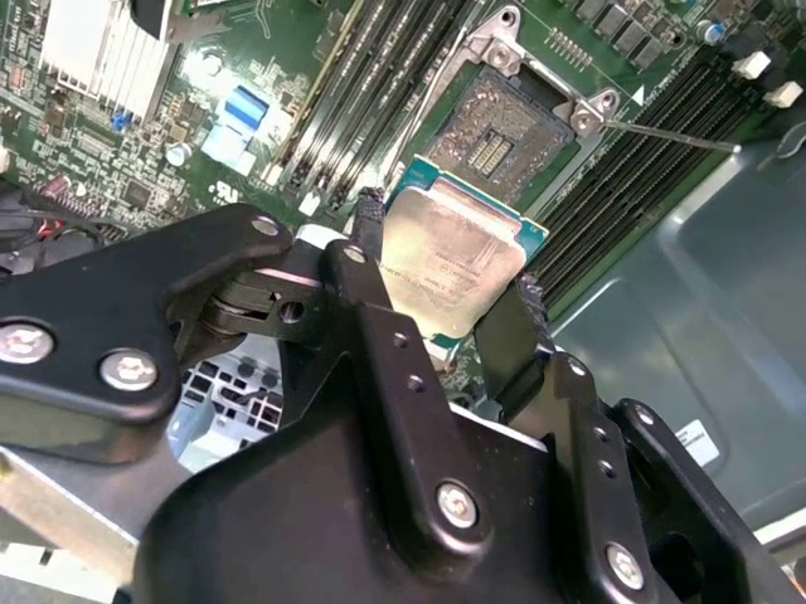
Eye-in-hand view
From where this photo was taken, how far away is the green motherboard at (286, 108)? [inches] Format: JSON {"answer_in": 8.7}
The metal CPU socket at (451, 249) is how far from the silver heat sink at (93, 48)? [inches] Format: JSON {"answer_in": 6.9}
